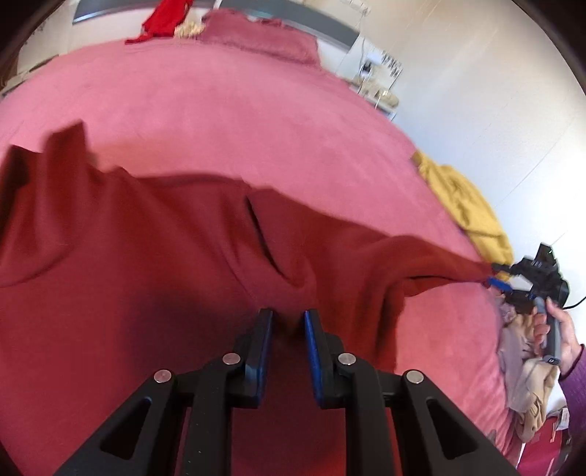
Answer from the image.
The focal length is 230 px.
Point (245, 207) has a depth from the camera of 6.4 inches.
By my estimate, point (402, 334) is 6.7 inches from the camera.
The estimated depth of point (154, 153) from the camera is 6.7 inches.
